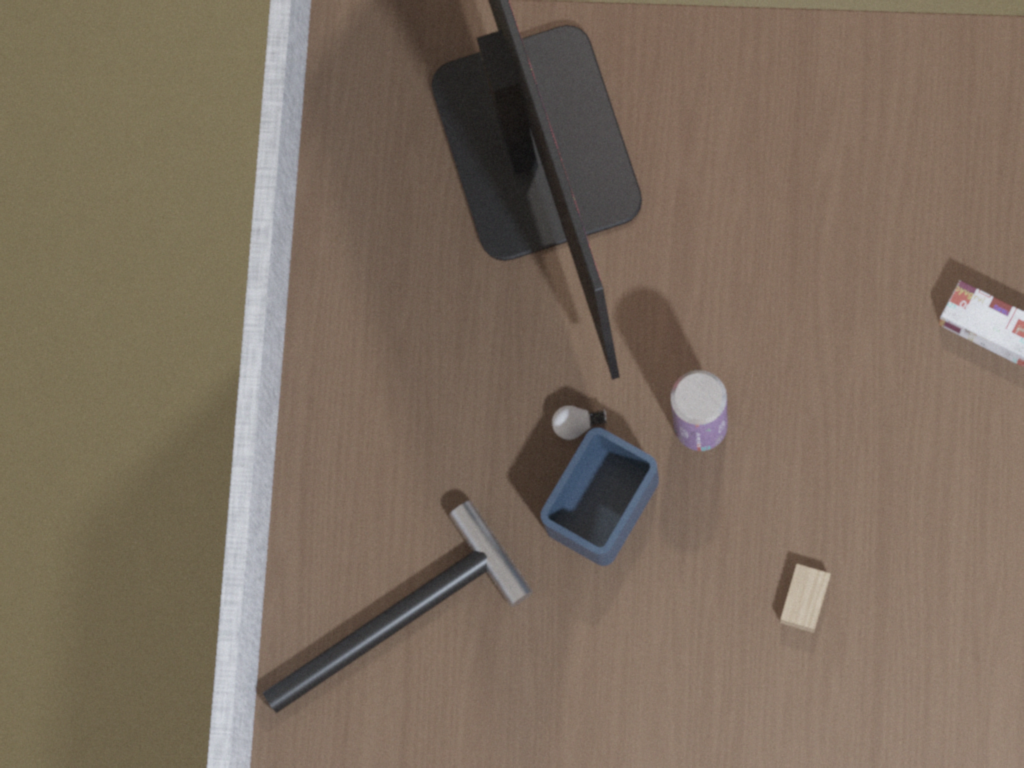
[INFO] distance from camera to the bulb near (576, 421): 298cm
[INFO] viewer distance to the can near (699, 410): 287cm
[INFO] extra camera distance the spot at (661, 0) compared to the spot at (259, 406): 112cm
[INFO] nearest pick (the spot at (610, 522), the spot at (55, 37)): the spot at (610, 522)
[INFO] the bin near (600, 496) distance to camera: 299cm
